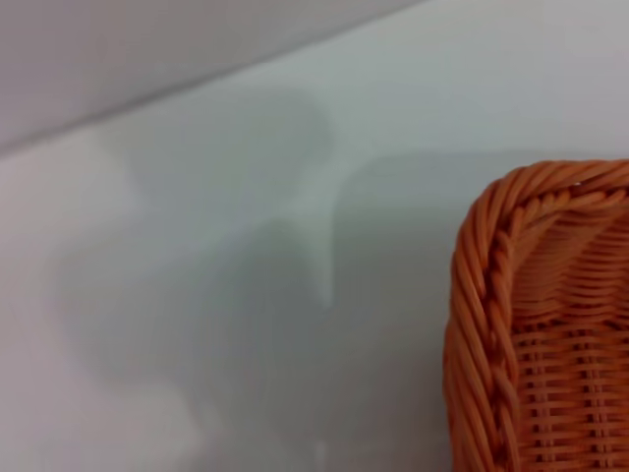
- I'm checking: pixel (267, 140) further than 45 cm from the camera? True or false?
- false
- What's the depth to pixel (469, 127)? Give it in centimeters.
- 28.9 cm
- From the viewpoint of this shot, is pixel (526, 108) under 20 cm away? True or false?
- false
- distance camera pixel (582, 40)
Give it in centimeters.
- 30.5 cm
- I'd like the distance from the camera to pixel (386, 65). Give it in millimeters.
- 294 mm
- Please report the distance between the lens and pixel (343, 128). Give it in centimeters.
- 28.4 cm
